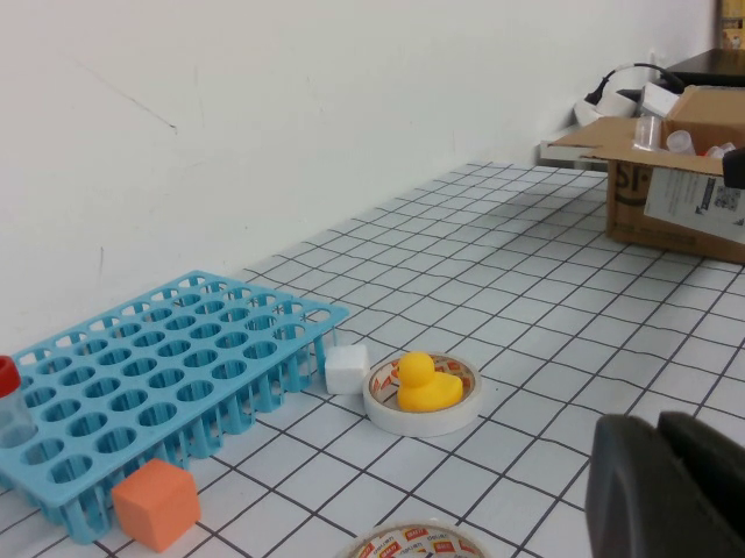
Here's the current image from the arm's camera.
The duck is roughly 4.7 cm across.
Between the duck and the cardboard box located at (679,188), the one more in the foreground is the duck.
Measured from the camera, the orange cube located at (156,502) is 42.3 cm away.
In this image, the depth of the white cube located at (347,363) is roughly 56.7 cm.
